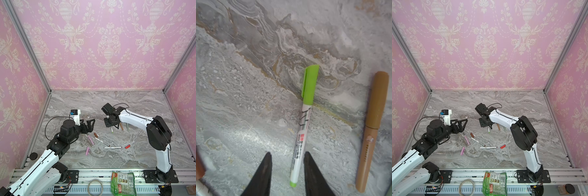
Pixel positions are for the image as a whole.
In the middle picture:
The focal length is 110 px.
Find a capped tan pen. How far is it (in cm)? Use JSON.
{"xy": [371, 132], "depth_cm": 12.4}
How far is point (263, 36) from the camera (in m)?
0.125
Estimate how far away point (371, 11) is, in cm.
11.8
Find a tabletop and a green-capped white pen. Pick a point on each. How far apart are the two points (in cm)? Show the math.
Tabletop: at (224, 105), depth ≈ 13.6 cm
Green-capped white pen: at (303, 129), depth ≈ 13.6 cm
Gap across the image ≈ 10.2 cm
Depth gap = 13.6 − 13.6 = 0.0 cm
Distance = √(gap across the image² + depth gap²) = √(10.2² + 0.0²) = 10.2 cm
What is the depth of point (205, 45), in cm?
12.8
